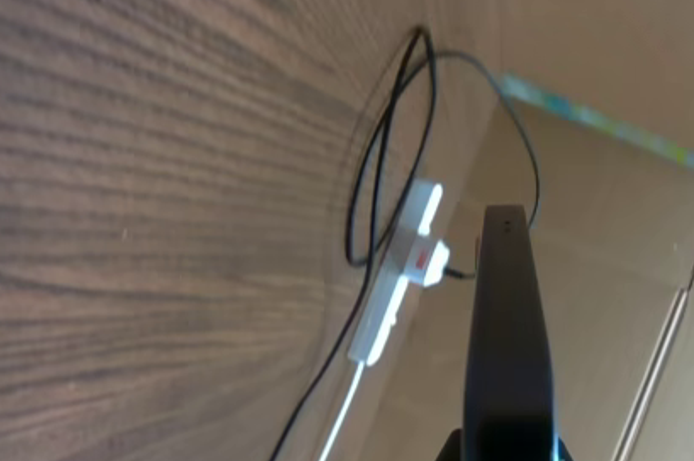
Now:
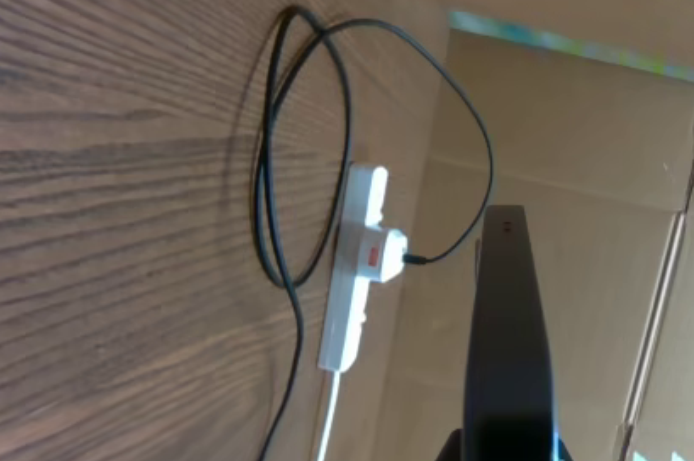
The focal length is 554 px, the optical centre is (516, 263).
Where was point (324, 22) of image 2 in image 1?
[435, 48]
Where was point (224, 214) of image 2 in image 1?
[340, 175]
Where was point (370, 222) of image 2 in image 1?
[422, 231]
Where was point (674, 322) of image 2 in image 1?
[665, 393]
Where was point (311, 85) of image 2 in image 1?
[412, 97]
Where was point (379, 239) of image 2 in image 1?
[428, 246]
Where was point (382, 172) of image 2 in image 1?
[439, 189]
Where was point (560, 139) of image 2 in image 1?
[583, 205]
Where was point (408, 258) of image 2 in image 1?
[447, 270]
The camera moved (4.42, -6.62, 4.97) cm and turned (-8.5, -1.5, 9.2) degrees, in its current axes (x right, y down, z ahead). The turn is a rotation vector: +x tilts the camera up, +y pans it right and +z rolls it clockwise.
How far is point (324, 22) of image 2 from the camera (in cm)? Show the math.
In image 1: (435, 48)
Lens distortion: small
Corrected for the turn = (435, 48) rotated by (8.5, 1.5, -9.2) degrees = (402, -35)
Parallax in x = 402 − 324 = 78 px
Pixels from centre = 402 − 516 = -114 px
Depth = (focal length × move right − pixels from centre × move ahead) ÷ parallax = (554 × 4.42 − (-114) × 4.97) ÷ 78 = (2448.68 − (-566.58)) ÷ 78 = 3015.26 ÷ 78 = 38.7 cm
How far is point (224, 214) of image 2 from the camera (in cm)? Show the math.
In image 1: (340, 175)
Lens distortion: small
Corrected for the turn = (340, 175) rotated by (8.5, 1.5, -9.2) degrees = (332, 119)
Parallax in x = 332 − 224 = 108 px
Pixels from centre = 332 − 516 = -184 px
Depth = (focal length × move right − pixels from centre × move ahead) ÷ parallax = (554 × 4.42 − (-184) × 4.97) ÷ 108 = (2448.68 − (-914.48)) ÷ 108 = 3363.16 ÷ 108 = 31.1 cm
